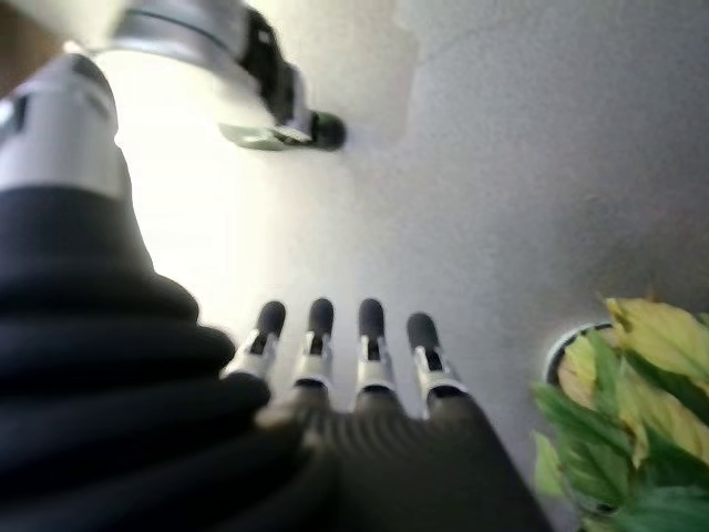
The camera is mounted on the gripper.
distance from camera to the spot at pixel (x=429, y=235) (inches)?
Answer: approximately 20.6 inches
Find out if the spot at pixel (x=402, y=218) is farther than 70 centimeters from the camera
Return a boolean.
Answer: false
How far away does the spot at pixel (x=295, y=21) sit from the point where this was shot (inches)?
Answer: approximately 17.1 inches
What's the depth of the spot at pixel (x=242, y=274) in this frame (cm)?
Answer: approximately 55.9 centimeters
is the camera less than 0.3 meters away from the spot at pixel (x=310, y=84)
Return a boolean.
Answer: false
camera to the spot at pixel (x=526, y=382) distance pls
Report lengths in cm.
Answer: approximately 59.4 centimeters
